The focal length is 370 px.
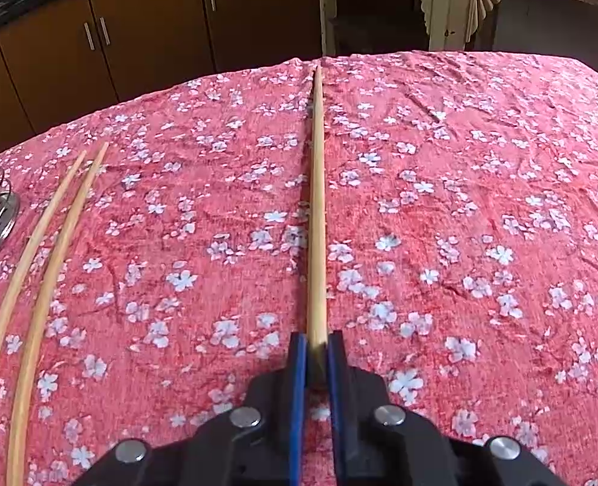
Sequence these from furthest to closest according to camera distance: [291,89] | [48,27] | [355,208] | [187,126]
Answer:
[48,27] → [291,89] → [187,126] → [355,208]

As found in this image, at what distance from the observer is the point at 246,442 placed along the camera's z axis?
2.84 inches

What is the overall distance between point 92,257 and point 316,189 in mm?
115

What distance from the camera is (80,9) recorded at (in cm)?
85.6

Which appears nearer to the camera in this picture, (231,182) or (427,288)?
(427,288)

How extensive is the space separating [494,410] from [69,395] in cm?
15.5

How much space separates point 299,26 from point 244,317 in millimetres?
1297

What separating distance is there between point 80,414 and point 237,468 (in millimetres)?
84

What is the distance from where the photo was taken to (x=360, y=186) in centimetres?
18.2

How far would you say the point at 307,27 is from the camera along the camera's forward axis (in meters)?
1.168

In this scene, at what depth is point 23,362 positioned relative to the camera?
0.393ft

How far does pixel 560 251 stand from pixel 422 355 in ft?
0.301

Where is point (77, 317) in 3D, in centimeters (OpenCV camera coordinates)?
(-9.7, 3.1, 13.9)

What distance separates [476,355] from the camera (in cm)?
11.7

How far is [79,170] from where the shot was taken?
0.214 meters

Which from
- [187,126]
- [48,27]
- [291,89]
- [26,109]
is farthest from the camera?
[26,109]

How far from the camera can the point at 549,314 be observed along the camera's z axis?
0.124 meters

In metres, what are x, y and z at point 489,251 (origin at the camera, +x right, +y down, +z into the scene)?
(0.083, 0.003, 0.148)

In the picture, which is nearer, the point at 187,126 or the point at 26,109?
the point at 187,126

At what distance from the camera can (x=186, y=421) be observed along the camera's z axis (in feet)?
0.359

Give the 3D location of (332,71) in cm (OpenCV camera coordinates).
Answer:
(2.6, -14.1, 28.2)

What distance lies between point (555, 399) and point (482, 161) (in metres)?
0.141

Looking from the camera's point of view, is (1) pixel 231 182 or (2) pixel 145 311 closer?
(2) pixel 145 311
